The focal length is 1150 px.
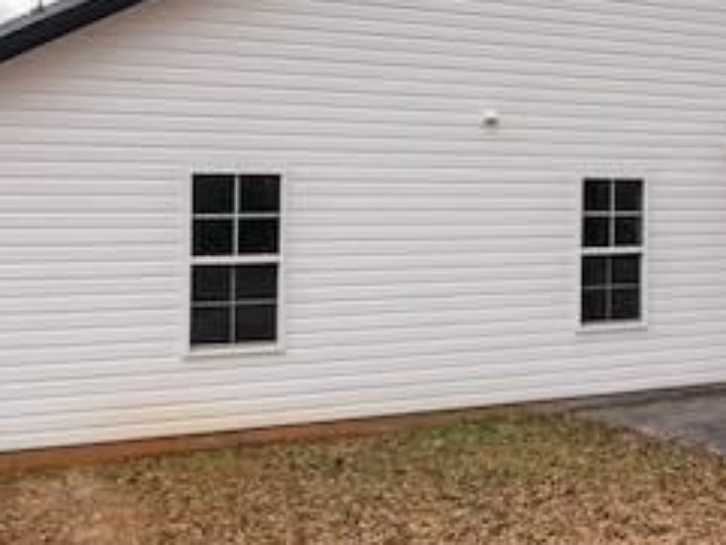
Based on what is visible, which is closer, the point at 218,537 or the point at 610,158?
the point at 218,537

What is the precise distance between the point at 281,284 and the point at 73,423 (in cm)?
186

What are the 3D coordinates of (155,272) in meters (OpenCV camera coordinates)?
(-1.55, -0.02, 8.86)

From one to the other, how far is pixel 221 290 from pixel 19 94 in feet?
6.98

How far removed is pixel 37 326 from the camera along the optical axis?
27.9 feet

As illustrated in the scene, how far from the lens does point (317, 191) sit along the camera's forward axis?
9.43 metres

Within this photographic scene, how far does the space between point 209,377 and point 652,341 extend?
4426 mm

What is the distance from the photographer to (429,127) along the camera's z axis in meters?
9.86

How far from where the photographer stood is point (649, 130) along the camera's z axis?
1091cm

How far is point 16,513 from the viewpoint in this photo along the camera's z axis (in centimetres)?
758

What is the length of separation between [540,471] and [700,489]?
115 cm

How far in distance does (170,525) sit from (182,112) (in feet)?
10.4

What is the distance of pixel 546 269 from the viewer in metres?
10.5

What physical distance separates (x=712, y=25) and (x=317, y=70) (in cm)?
440

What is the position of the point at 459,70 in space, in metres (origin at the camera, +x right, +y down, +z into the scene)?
(0.85, -1.77, 9.96)

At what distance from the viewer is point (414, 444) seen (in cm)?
945

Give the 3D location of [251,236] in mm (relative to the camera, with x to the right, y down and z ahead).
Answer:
(-875, -303, 9258)

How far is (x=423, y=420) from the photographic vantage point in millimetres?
10026

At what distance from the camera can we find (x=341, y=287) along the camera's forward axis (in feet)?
31.4
